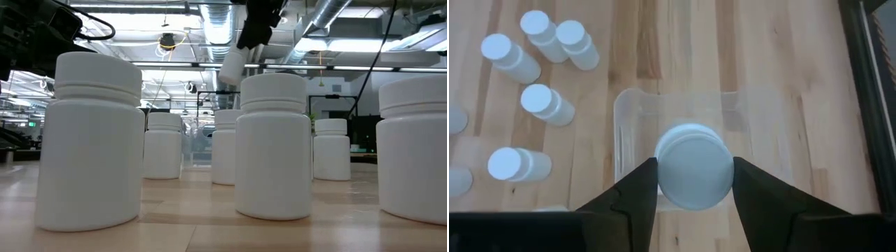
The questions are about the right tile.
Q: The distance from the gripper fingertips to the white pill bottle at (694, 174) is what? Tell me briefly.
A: The white pill bottle at (694, 174) is 0.6 centimetres away.
